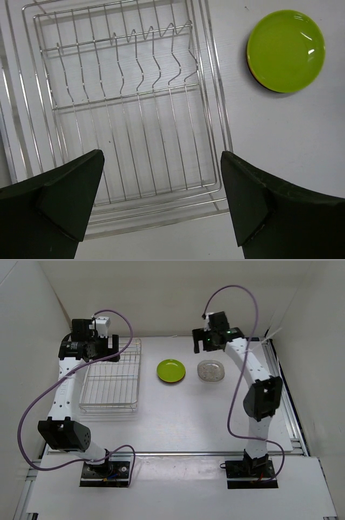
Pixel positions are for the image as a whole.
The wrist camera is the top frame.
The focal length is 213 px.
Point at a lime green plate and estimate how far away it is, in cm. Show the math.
Pixel: (285, 49)
Edges: (257, 80), (315, 22)
Apparent span = √((315 − 257)² + (80 − 22)²) = 82 px
Real span ≈ 15.2 cm
Distance = focal length × real span / apparent span = 213 × 15.2 / 82 = 39.5 cm
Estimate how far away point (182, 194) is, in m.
0.428
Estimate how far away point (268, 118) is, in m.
0.424
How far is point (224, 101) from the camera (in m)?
0.419
